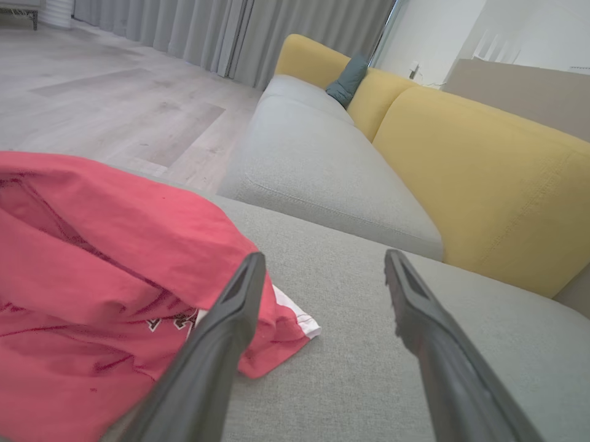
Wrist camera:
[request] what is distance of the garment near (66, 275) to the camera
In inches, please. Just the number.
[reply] 6.6
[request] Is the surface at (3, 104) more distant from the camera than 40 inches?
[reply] yes
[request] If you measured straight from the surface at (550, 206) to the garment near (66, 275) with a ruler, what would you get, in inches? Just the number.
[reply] 31.3
